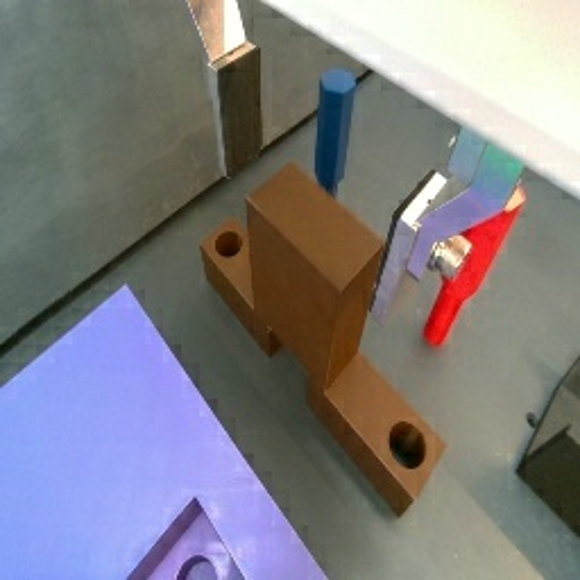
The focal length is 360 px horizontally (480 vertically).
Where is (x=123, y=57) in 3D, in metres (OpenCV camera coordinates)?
(-0.122, -0.135, 0.269)

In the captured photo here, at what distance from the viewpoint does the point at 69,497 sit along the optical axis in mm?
150

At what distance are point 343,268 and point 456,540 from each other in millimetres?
135

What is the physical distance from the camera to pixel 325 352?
0.176 metres

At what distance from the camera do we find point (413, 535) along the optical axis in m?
0.192

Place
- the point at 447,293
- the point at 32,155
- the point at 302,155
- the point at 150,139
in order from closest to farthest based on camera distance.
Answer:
the point at 447,293
the point at 32,155
the point at 150,139
the point at 302,155

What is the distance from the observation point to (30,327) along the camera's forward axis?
0.253 m

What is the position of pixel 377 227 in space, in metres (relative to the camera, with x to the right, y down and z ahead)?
(0.079, -0.041, 0.299)

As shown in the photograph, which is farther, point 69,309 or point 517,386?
point 69,309

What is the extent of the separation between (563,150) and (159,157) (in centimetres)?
28.1

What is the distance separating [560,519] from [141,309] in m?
0.248

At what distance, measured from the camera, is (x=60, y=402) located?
0.170 meters

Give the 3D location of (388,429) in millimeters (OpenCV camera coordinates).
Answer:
(56, 55, 188)

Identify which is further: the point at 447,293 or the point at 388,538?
the point at 447,293

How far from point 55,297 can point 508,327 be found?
0.327m

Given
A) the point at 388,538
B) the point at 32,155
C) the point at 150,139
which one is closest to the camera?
the point at 388,538

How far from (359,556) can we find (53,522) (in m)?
0.146

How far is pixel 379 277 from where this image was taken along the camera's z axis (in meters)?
0.137

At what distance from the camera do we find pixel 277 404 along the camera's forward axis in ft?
0.744

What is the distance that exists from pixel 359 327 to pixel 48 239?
22.0 centimetres

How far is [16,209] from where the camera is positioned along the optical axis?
0.785ft

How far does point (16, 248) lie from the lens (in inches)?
9.45

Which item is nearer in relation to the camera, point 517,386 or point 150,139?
point 517,386
